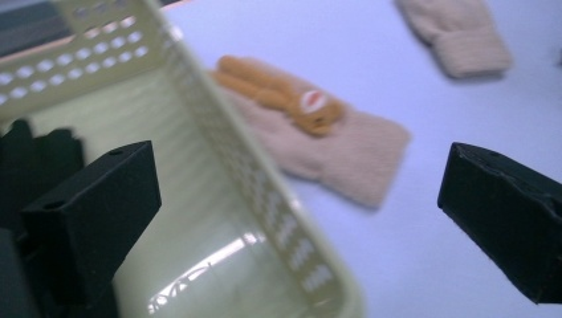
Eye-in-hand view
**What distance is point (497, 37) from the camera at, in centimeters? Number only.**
31.5

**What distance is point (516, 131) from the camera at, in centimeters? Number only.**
27.9

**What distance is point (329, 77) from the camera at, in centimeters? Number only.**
30.0

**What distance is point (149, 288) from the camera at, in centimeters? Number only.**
18.5

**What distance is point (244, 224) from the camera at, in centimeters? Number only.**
21.3

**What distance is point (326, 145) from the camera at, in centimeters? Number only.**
23.5

